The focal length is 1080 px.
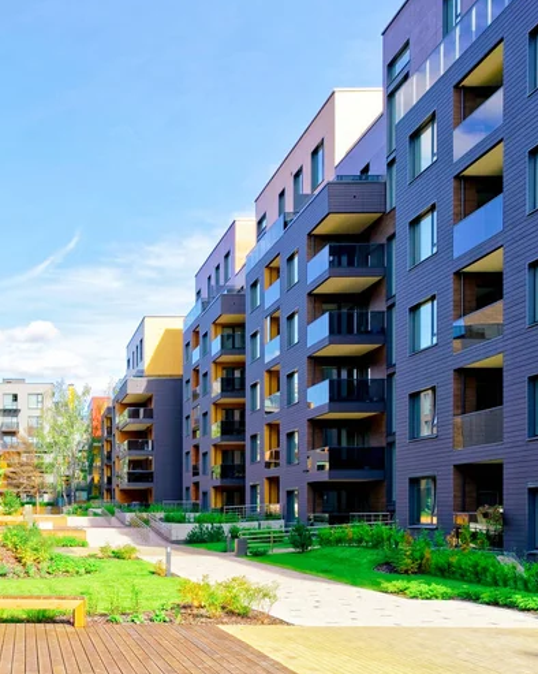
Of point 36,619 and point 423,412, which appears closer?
point 36,619

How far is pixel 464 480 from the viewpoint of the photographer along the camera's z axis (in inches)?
1212

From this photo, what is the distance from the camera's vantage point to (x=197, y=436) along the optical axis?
76.7 meters

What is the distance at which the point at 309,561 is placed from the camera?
3146cm

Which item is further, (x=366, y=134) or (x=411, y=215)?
(x=366, y=134)

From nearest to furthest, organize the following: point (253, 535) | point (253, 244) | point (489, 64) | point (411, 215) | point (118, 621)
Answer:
point (118, 621), point (489, 64), point (411, 215), point (253, 535), point (253, 244)

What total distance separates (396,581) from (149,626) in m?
8.38

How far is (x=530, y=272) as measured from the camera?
25755 mm

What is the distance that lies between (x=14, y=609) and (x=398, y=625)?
227 inches

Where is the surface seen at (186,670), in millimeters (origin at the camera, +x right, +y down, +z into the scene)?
(-884, 3565, 11666)

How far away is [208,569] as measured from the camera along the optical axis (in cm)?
2980

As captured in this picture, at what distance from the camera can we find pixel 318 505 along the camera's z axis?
46.9 m

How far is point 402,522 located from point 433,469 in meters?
3.20

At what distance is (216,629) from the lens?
15143 millimetres

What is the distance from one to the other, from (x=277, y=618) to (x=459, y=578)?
26.2ft

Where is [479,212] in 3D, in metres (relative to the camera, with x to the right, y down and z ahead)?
(5.63, -3.32, 28.78)

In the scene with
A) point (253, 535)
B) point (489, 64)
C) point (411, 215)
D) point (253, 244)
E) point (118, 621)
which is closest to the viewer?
point (118, 621)

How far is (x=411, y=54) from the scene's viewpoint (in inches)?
1456

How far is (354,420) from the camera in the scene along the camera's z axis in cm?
4653

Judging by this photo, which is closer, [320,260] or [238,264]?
[320,260]

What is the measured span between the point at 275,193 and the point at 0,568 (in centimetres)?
3664

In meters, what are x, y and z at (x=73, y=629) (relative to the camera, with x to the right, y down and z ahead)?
(-2.67, 3.99, 14.89)

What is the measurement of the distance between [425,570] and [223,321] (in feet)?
146
